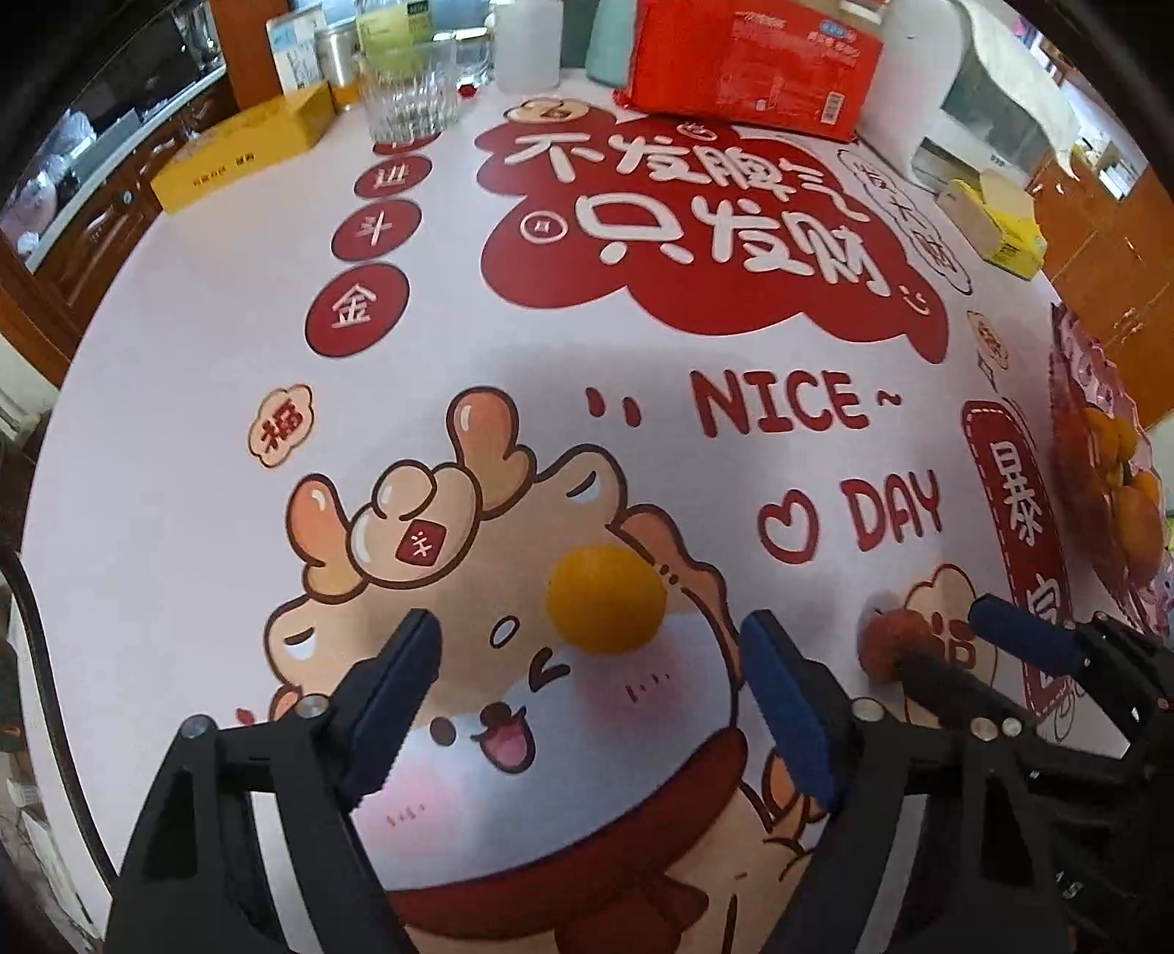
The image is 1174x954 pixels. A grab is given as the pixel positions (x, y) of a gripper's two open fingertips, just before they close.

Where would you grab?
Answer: [[540, 541], [663, 670]]

